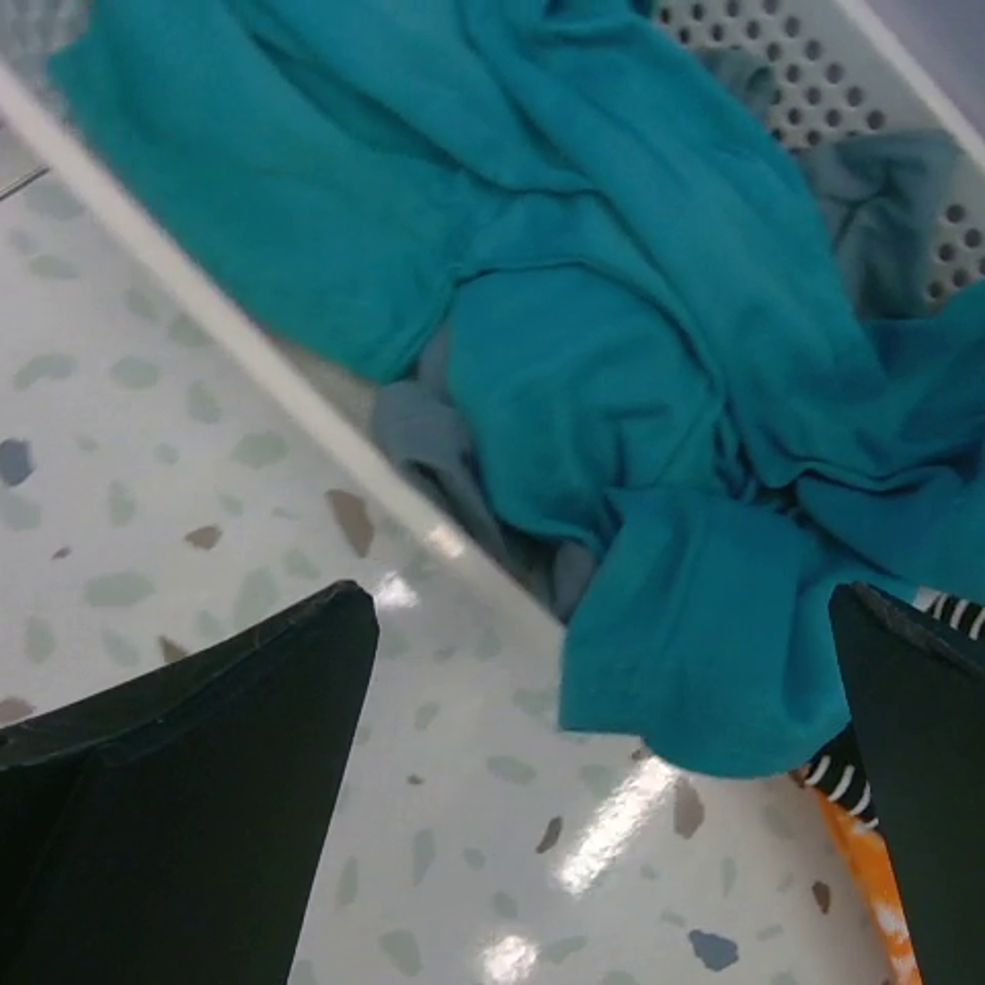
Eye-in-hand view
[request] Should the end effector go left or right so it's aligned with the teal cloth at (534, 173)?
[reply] left
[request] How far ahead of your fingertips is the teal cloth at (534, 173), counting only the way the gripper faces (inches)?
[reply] 6.9 inches
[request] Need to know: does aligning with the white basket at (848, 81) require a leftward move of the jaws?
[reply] no
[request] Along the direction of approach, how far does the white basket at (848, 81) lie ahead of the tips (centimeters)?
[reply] 22.9 centimeters
